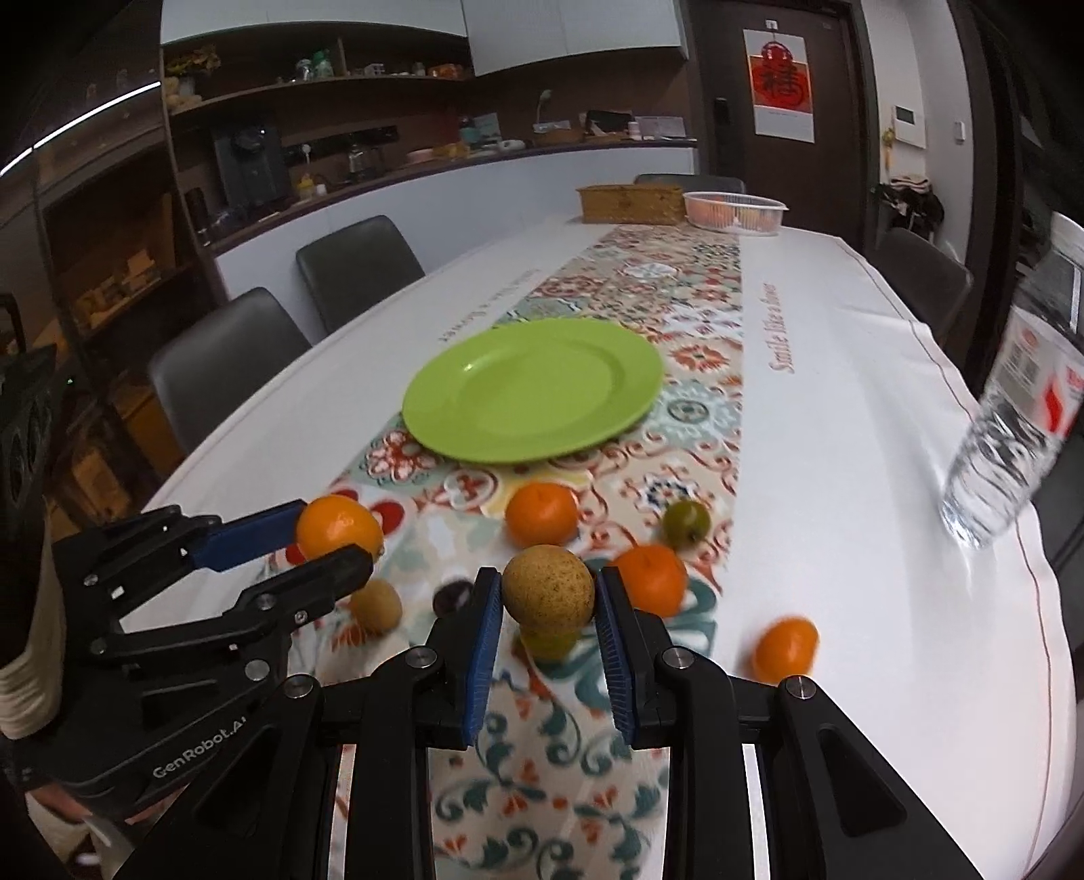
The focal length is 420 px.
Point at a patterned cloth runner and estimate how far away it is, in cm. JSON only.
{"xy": [551, 799], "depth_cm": 13.3}
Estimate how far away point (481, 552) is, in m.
0.237
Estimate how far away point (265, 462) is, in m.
0.346
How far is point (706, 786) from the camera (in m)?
0.044
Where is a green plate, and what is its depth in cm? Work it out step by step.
Pixel: (532, 389)
Opposite edges: (402, 407), (663, 373)
Size in pixels = √((663 - 402)² + (407 - 373)²) = 263 px
Real size ≈ 21.3 cm
Distance = focal length · real size / size in pixels = 420 · 21.3 / 263 = 34.0 cm
